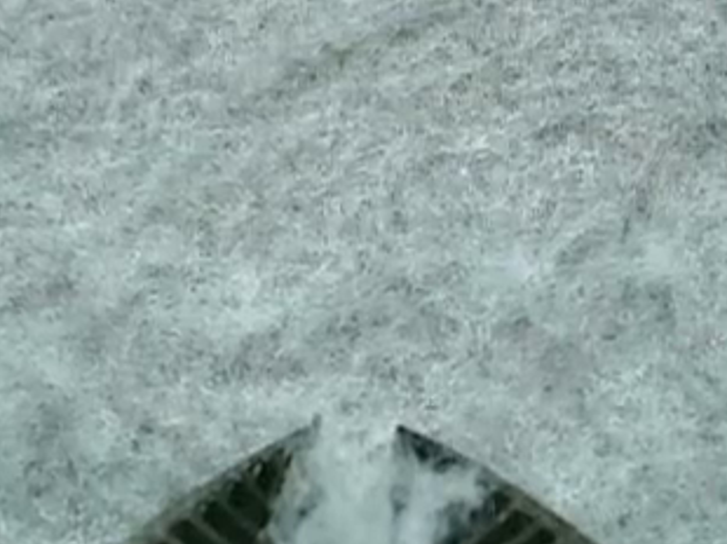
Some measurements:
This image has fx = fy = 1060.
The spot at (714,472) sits 0.164 metres from the camera.
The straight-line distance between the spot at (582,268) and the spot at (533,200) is 0.016 metres.
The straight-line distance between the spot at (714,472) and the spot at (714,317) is 0.027 metres.
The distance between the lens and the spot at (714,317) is 0.175 metres.
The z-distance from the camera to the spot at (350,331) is 0.179 metres.
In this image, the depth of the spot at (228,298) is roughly 0.183 metres.
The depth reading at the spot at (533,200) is 0.187 metres.
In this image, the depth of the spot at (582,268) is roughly 0.181 metres.
